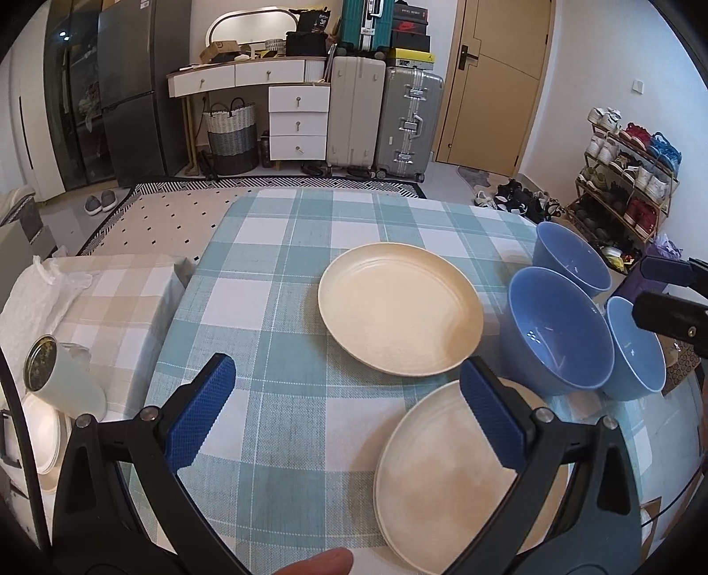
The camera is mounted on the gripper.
point (x=340, y=431) camera distance (centimeters):
26
closer: point (x=559, y=293) or point (x=259, y=478):
point (x=259, y=478)
viewer distance to point (x=439, y=183) (centimeters):
210
point-to-point distance point (x=439, y=183)–point (x=456, y=150) (centimeters):
69
true distance point (x=559, y=293) to point (x=340, y=431) (centimeters):
38
deeper of point (x=456, y=150) and point (x=475, y=249):
point (x=456, y=150)
viewer distance to point (x=546, y=174) (centimeters):
210
